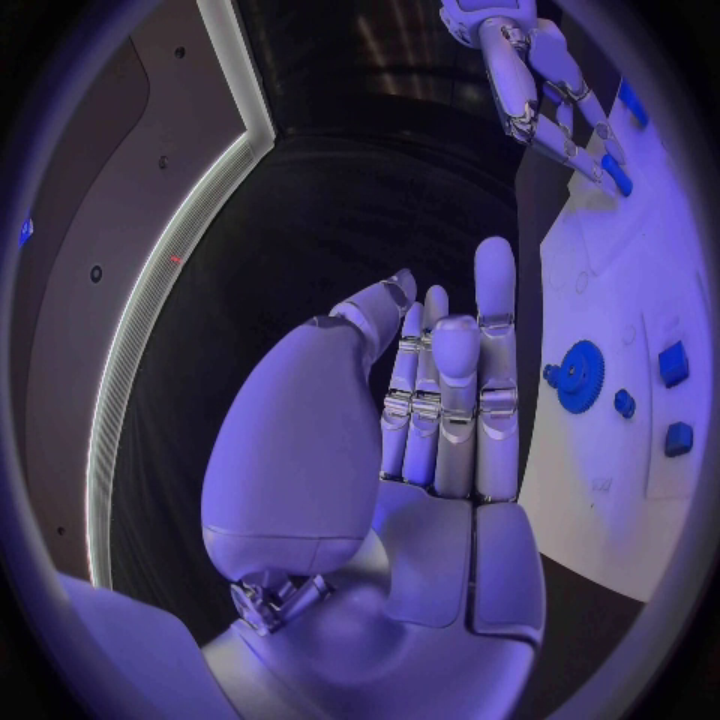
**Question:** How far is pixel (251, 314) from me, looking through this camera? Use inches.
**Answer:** 27.8

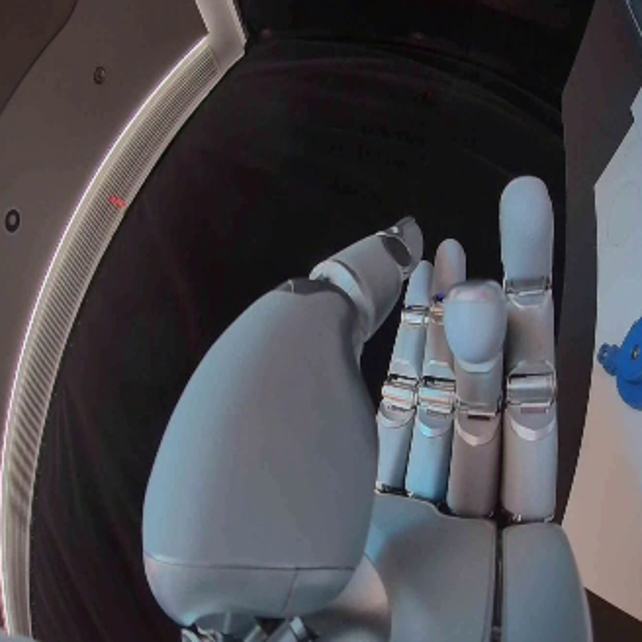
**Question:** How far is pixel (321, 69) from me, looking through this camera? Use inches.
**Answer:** 35.8

